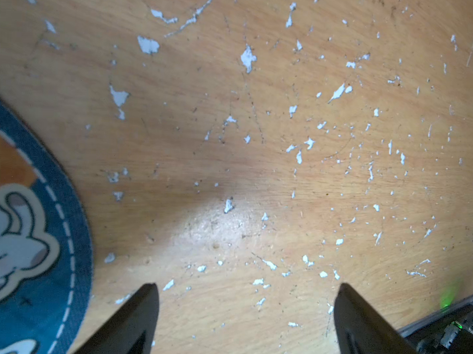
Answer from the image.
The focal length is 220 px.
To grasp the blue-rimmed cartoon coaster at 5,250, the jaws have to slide left.
